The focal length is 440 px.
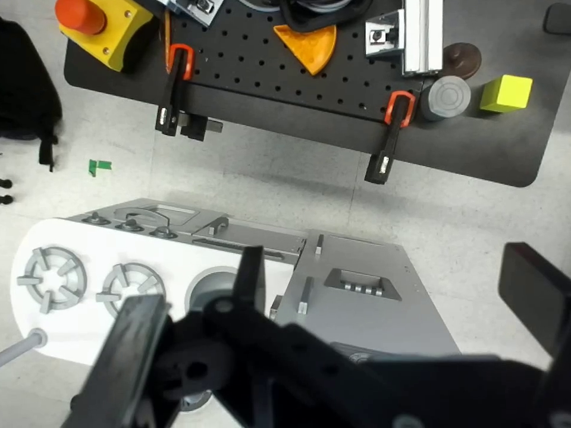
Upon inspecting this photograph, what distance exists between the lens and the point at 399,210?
124.7cm

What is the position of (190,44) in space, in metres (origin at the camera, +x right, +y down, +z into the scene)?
(-0.116, -0.209, 0.545)

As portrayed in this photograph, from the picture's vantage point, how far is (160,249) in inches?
34.48

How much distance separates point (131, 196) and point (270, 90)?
0.954 metres

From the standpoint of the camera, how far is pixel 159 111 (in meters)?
0.555

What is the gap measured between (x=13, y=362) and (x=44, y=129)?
802 millimetres

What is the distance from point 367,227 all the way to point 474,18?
816 millimetres

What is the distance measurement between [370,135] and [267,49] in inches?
6.44

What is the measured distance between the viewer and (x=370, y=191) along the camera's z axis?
1.252 m

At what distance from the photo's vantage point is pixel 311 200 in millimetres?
1284

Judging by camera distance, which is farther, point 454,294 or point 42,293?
point 454,294

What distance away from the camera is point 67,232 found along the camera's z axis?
898 mm

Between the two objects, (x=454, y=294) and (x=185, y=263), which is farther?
(x=454, y=294)

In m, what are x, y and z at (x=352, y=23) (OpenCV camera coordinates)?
(0.079, -0.224, 0.509)

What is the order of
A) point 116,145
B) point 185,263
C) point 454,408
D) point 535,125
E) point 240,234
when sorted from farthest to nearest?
point 116,145 > point 240,234 > point 185,263 > point 535,125 > point 454,408

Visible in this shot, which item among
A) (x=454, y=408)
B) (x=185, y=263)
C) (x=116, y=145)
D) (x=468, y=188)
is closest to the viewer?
(x=454, y=408)

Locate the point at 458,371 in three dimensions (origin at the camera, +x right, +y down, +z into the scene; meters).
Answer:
(0.037, 0.034, 0.093)

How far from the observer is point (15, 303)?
0.940 meters

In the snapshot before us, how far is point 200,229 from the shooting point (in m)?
1.021

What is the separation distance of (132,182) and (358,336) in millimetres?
1015

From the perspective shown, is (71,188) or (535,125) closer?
(535,125)

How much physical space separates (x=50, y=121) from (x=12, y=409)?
1004 millimetres

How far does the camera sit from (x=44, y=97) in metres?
1.336
